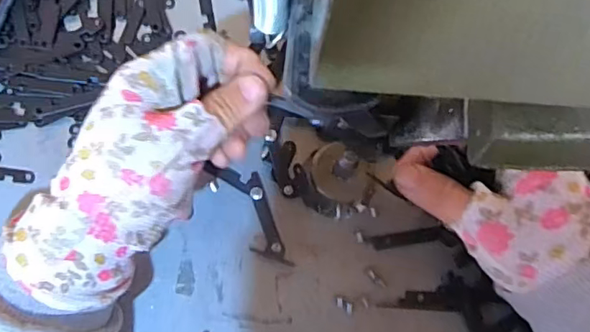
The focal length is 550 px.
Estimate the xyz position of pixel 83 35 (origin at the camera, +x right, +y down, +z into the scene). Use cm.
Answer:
(-14.3, -8.8, 37.0)

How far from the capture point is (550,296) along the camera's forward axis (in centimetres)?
25.6

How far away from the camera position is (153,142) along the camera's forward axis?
0.25m

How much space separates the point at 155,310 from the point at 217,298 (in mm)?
38

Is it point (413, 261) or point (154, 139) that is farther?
point (413, 261)

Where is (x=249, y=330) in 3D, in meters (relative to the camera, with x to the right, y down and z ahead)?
(-0.028, 0.101, 0.334)

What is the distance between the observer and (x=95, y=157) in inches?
9.71

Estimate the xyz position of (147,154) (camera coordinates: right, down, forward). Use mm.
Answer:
(-67, -5, 248)

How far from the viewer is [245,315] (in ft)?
1.10

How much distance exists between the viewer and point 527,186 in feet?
0.87

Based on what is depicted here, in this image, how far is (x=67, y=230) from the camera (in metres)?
0.24

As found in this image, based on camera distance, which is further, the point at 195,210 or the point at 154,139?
the point at 195,210

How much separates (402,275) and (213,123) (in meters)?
0.16

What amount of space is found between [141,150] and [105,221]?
0.04 meters

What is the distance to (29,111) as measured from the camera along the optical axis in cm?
35.5

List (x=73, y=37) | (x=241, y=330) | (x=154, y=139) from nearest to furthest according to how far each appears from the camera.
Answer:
(x=154, y=139) < (x=241, y=330) < (x=73, y=37)

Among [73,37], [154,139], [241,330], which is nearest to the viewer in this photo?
[154,139]

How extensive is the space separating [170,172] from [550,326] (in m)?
0.19

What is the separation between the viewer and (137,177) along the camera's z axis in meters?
0.25

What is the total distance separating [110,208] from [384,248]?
0.18 m

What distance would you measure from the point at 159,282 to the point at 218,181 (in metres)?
0.07

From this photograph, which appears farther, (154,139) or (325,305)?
(325,305)

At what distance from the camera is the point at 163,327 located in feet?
1.08
